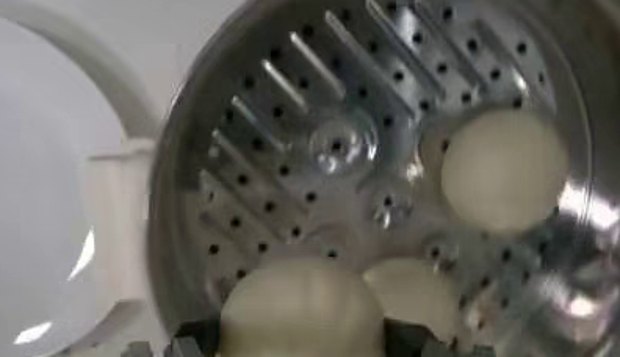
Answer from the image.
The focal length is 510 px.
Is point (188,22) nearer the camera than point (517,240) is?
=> No.
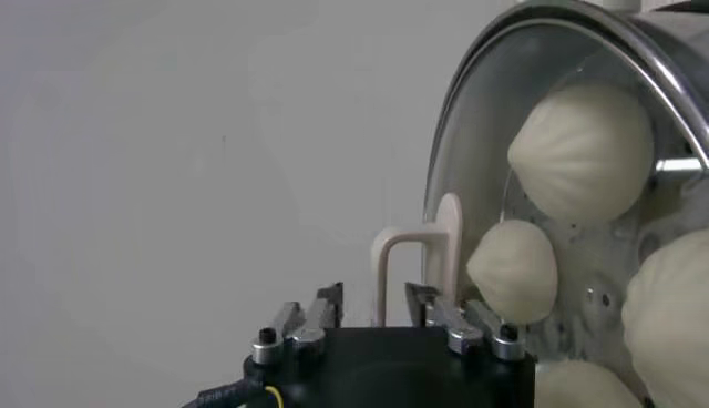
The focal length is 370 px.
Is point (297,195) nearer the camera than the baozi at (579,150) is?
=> No.
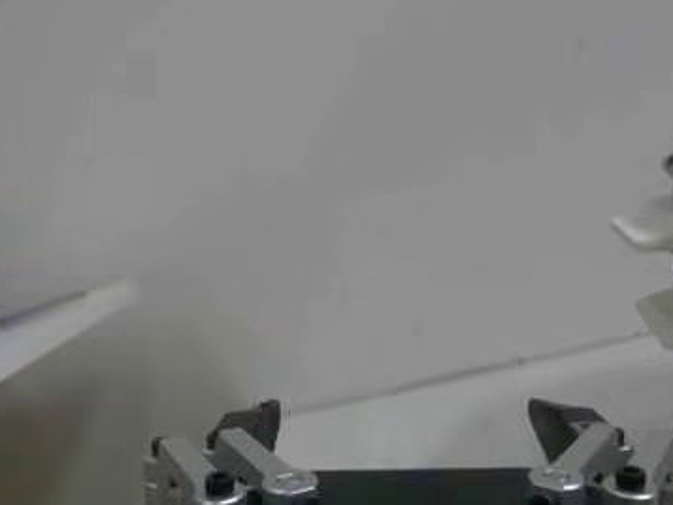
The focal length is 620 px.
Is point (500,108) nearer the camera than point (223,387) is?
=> Yes.
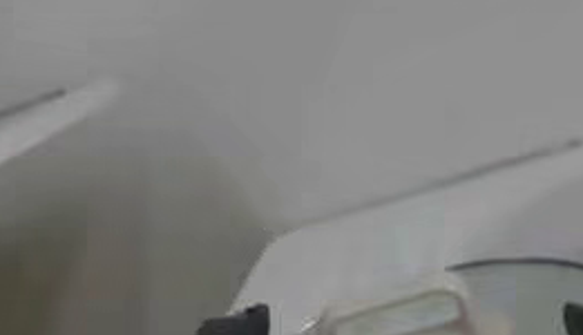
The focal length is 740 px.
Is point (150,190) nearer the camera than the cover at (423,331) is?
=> No.
